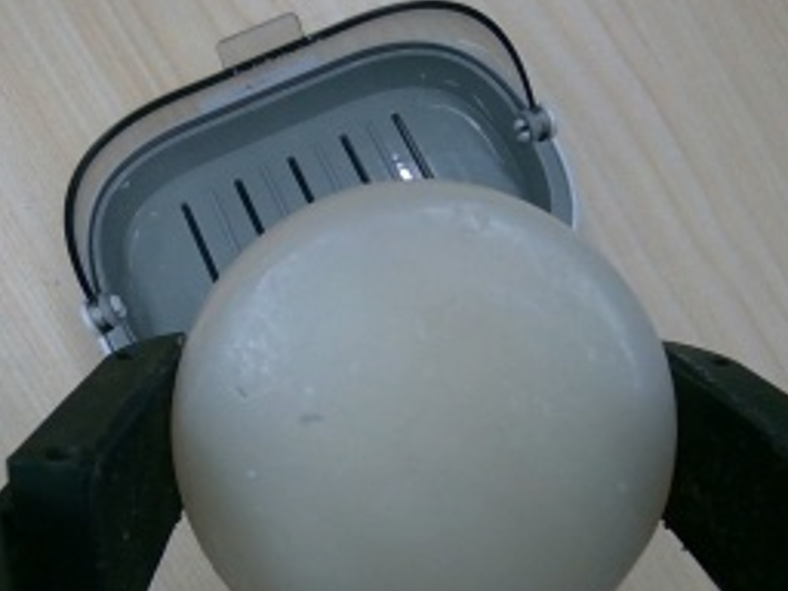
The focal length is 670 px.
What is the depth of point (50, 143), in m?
0.21
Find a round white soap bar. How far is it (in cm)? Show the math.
Pixel: (423, 407)
Edges: (173, 429), (672, 429)
Span in the image = 672 - 173 = 499 px
Real span ~ 6.3 cm
Depth = focal length * real span / span in the image = 670 * 6.3 / 499 = 8.5 cm
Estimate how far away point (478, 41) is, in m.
0.23
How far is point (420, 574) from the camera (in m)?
0.08
